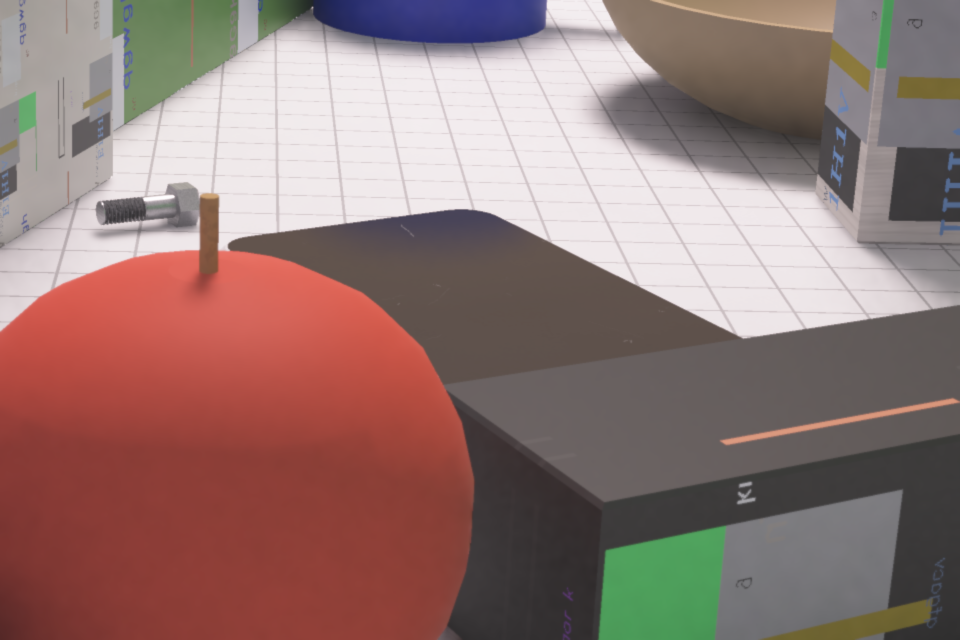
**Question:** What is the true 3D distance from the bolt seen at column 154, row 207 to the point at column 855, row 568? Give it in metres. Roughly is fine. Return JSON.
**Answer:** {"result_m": 0.25}

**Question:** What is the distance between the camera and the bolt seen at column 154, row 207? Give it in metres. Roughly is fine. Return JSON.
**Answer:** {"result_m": 0.52}

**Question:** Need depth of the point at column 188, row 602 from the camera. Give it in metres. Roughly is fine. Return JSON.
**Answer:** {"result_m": 0.26}

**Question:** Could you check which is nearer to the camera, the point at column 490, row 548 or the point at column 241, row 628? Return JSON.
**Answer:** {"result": "point at column 241, row 628"}

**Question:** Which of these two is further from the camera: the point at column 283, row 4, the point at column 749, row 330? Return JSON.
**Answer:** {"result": "point at column 283, row 4"}

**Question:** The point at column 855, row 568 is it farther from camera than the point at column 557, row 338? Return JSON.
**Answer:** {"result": false}

